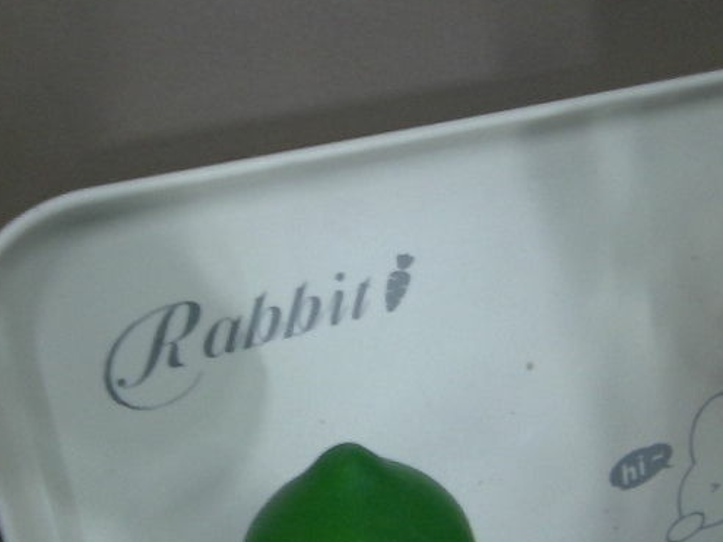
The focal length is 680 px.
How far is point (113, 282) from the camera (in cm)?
16.7
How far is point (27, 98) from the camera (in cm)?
15.2
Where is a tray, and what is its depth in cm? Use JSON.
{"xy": [495, 263], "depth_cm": 20.5}
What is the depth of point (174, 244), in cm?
17.0
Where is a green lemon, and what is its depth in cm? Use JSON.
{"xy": [360, 520], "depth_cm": 12.0}
